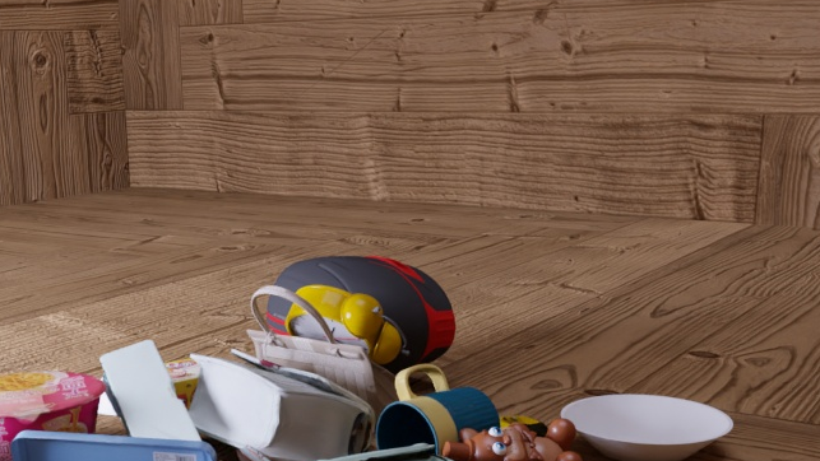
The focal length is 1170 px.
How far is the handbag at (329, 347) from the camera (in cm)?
134.0
